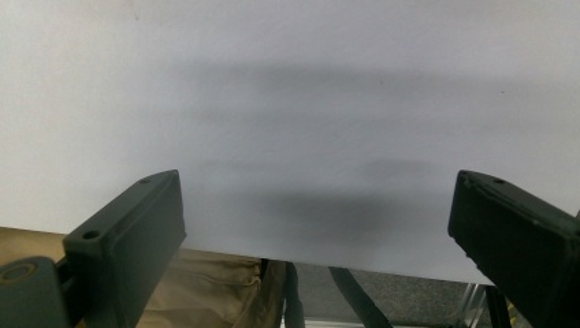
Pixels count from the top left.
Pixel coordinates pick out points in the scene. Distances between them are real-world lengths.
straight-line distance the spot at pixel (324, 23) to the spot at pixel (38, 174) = 14.5 centimetres.
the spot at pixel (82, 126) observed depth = 12.9 centimetres.
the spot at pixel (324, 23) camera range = 11.4 centimetres.
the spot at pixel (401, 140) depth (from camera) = 13.1 centimetres.
